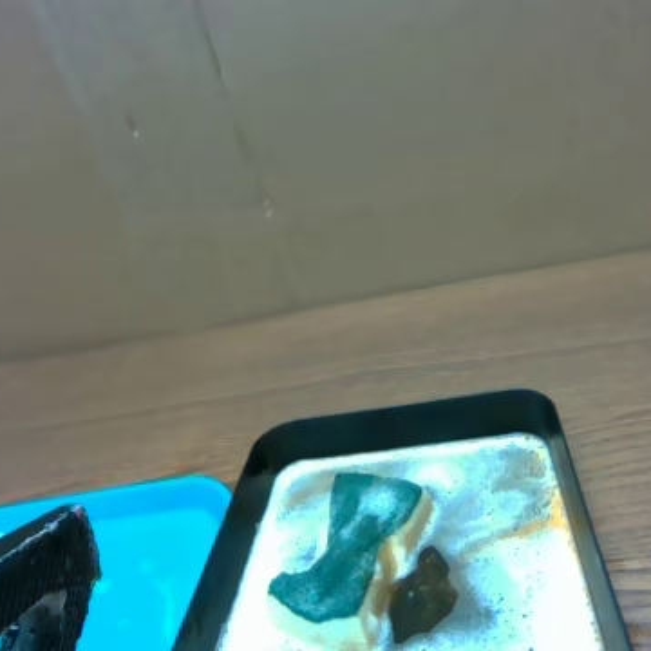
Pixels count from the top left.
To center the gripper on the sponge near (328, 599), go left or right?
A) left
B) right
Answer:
A
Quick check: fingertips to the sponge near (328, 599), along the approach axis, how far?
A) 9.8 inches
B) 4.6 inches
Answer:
B
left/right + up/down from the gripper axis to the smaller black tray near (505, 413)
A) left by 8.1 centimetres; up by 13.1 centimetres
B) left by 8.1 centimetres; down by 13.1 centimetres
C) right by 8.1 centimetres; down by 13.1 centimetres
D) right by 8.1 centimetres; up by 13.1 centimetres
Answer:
C
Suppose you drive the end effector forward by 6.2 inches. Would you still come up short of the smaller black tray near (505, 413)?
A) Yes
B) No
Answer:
A
